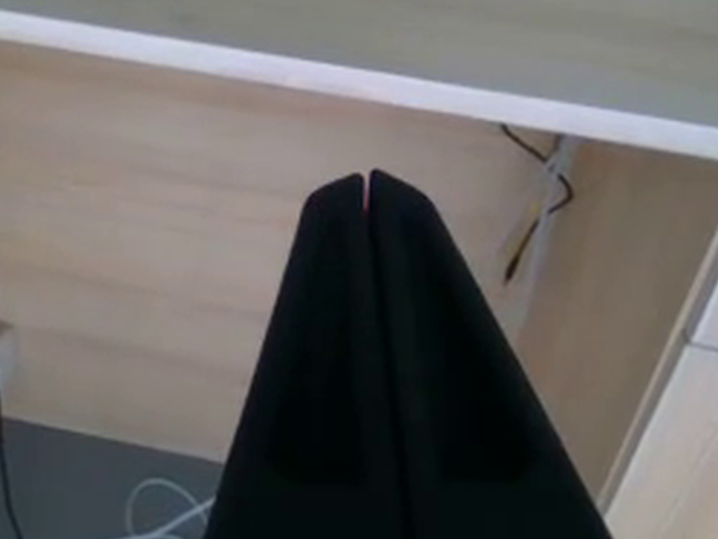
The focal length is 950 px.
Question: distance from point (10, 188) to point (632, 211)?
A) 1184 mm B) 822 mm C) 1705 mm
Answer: B

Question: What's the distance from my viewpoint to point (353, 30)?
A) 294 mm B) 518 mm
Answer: B

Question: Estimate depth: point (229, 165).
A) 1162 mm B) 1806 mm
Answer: A

